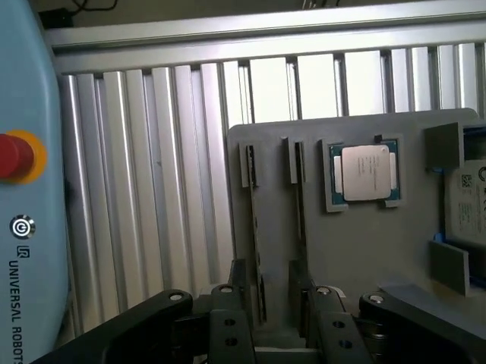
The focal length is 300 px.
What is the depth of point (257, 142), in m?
0.220
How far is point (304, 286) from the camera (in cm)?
11.8
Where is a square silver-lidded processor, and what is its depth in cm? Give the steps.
Position in the image: (367, 176)
Opposite edges: (364, 146), (368, 200)
Size in the image = sqrt((368 - 364)**2 + (200 - 146)**2) = 54 px
Actual size ~ 4.2 cm
Depth = focal length * actual size / size in the image = 300 * 4.2 / 54 = 23.3 cm
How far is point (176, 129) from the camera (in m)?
0.250
